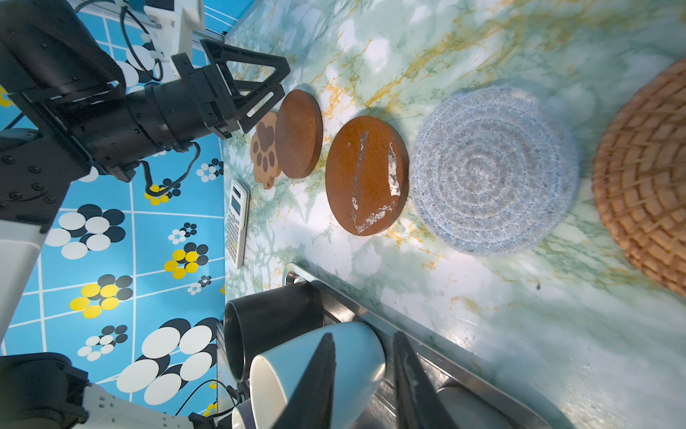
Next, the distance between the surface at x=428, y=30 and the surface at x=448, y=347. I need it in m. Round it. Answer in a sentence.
I get 0.24 meters.
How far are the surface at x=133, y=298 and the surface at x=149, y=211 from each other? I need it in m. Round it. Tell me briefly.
Best guess: 0.20 meters.
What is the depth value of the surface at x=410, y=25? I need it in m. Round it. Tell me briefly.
0.20 meters.
